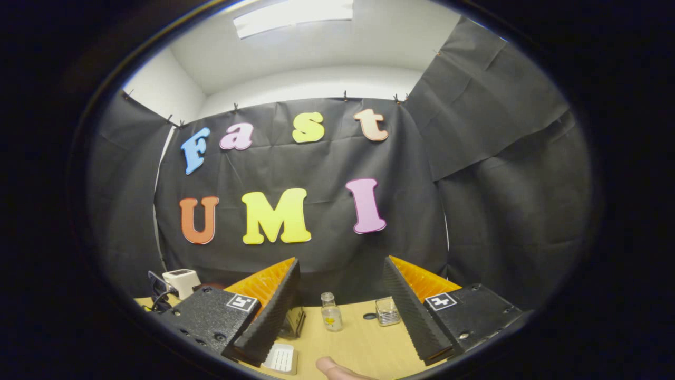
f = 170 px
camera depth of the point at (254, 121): 921 millimeters
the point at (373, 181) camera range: 867 millimeters
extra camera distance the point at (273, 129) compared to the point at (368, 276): 180 millimeters
